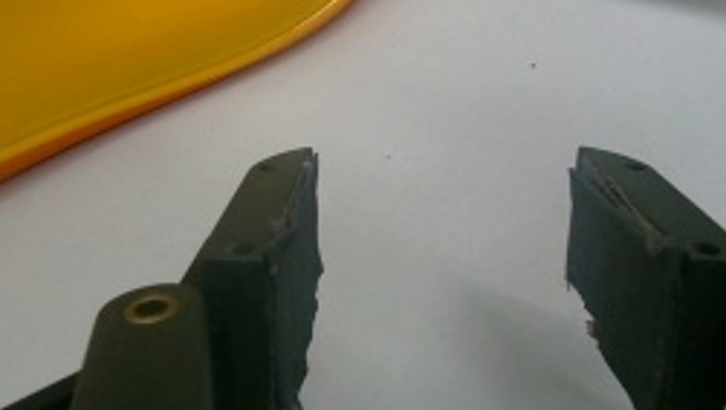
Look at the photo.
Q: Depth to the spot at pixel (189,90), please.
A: About 184 millimeters
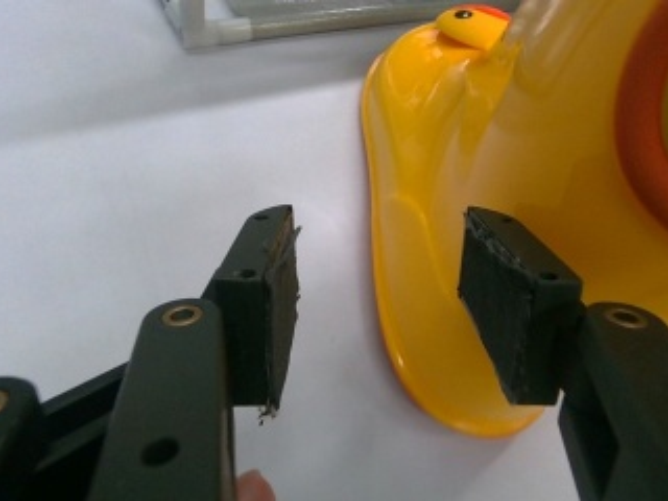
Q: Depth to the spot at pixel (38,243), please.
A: About 157 millimeters
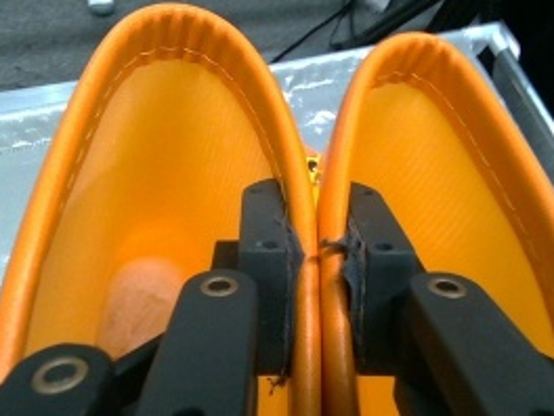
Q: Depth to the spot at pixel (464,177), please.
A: About 181 millimeters
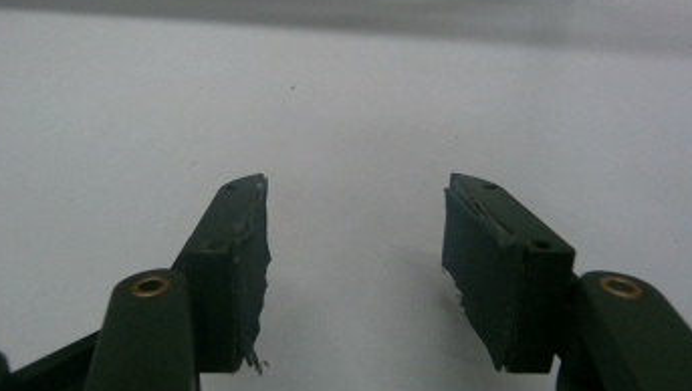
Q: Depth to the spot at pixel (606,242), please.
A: About 121 millimeters
